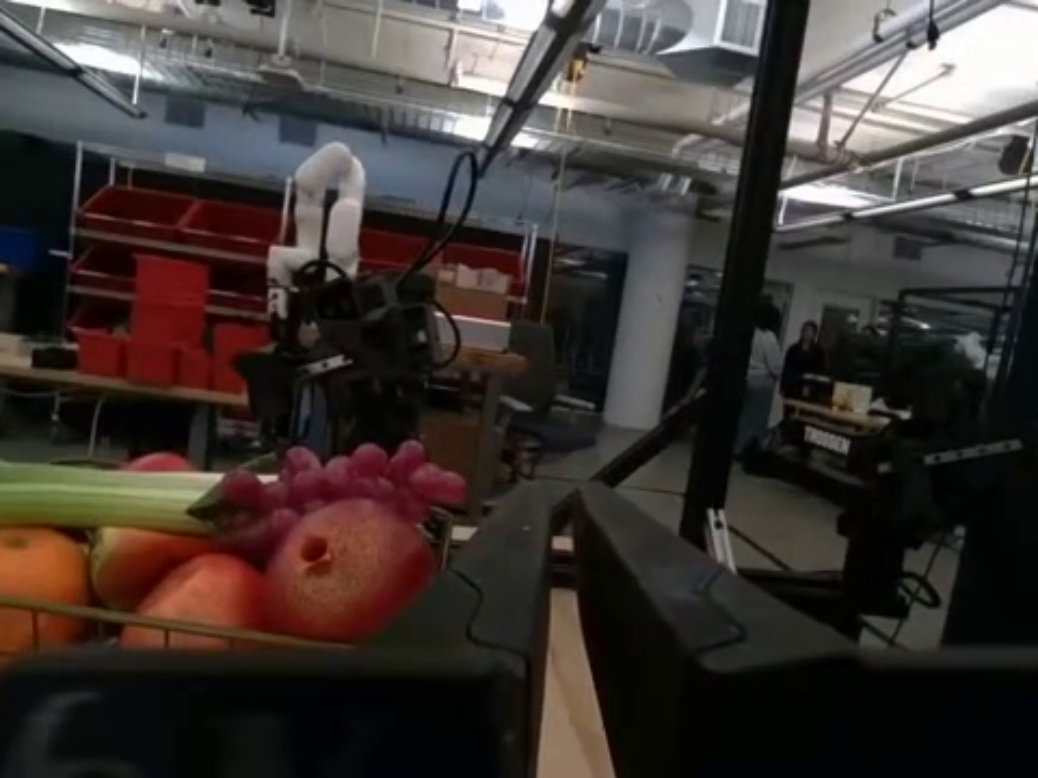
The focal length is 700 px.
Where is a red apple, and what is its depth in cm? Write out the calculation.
Position in the image: (353, 562)
Endpoints: (283, 632), (397, 519)
Size in pixels = √((397 − 283)² + (632 − 519)²) = 161 px
Real size ≈ 6.7 cm
Distance from the camera = focal length × real size ÷ size in pixels = 700 × 6.7 ÷ 161 = 29.1 cm
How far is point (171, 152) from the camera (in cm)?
459.4
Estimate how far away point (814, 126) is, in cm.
445.4
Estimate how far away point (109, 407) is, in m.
2.512
